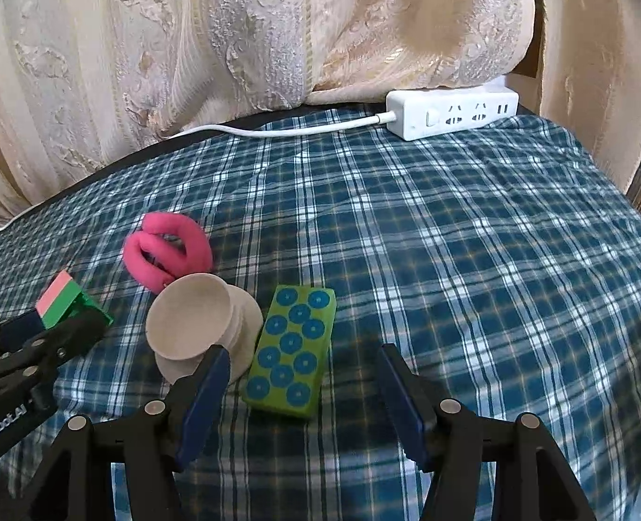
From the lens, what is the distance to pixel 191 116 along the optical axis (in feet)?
1.052

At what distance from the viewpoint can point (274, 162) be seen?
250 mm

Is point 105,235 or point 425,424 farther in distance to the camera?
point 105,235

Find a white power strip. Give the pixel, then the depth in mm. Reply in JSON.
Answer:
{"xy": [453, 114], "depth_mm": 246}

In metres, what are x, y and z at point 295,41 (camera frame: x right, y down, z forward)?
(-0.020, -0.210, 0.219)

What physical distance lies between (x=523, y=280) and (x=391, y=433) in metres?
0.113

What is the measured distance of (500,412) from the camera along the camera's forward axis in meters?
0.097

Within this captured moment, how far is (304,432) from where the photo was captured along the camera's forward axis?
0.350ft

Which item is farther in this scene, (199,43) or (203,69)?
(203,69)

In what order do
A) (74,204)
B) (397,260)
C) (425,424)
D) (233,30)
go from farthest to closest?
(74,204) → (233,30) → (397,260) → (425,424)

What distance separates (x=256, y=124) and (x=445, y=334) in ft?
0.994

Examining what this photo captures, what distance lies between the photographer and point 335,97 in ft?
0.940

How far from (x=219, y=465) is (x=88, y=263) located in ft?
0.702

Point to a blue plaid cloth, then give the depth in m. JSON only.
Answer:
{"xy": [467, 272], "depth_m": 0.149}

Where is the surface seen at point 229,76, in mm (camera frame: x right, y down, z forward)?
(-98, -205, 264)

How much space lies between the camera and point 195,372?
0.087 metres

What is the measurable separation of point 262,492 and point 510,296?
0.155m

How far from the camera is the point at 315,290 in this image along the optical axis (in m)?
0.138

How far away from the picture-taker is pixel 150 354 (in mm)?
138
